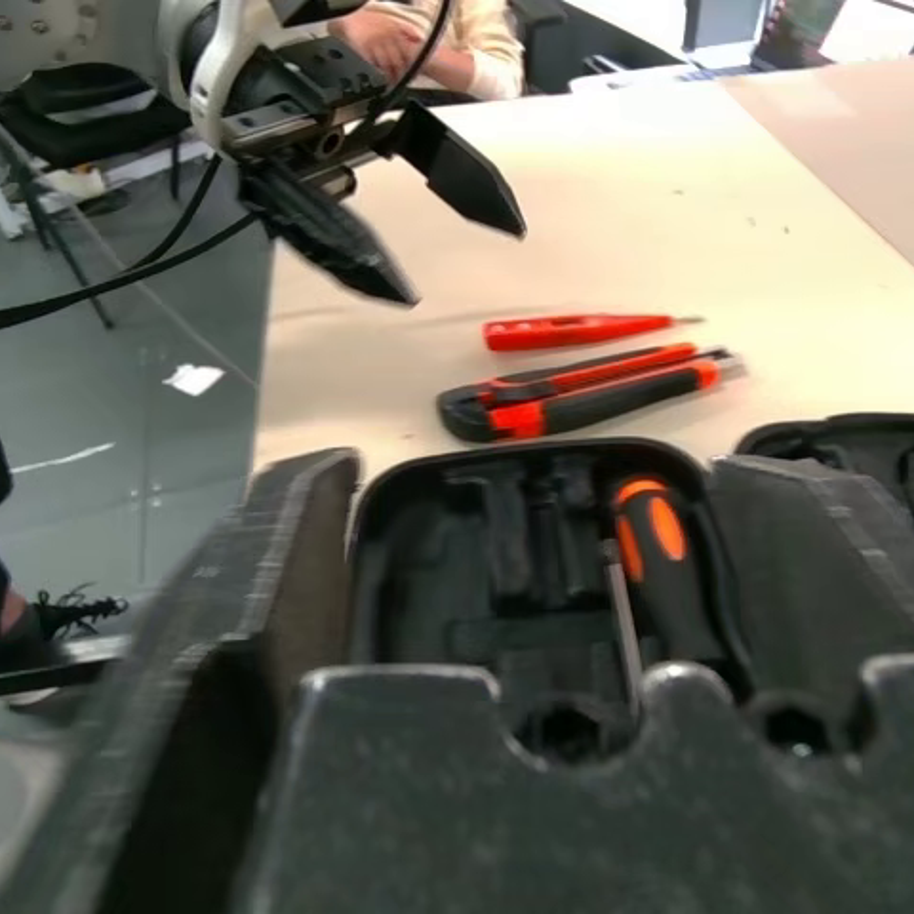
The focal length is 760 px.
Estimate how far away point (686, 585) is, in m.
0.262
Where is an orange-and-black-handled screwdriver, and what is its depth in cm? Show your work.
Location: (659, 556)
Edges: (628, 582), (700, 562)
Apparent span = √((700 - 628)² + (582 - 562)²) = 75 px
True span ≈ 2.6 cm
Distance = focal length · true span / apparent span = 760 · 2.6 / 75 = 26.3 cm
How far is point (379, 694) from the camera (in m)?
0.056
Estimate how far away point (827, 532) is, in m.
0.076
